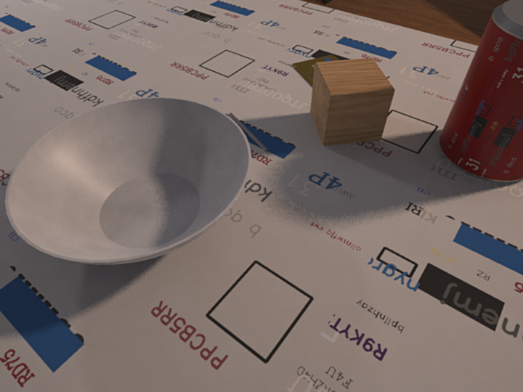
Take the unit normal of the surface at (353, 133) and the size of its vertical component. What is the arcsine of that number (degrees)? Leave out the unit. 0
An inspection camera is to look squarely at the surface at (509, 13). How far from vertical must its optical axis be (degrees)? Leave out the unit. 1
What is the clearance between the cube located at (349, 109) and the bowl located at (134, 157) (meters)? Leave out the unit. 0.07
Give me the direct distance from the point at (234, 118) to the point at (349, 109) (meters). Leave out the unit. 0.11
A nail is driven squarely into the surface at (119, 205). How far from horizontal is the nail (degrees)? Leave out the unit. 90
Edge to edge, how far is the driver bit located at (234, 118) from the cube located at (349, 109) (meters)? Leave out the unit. 0.05
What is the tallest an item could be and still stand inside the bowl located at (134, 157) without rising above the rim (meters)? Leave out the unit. 0.04
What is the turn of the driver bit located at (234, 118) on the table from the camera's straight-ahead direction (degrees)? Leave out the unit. 31
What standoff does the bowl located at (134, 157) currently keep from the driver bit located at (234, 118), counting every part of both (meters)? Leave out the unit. 0.05
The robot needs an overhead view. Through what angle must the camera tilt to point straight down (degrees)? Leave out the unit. 43
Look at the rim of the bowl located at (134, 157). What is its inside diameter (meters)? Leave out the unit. 0.15
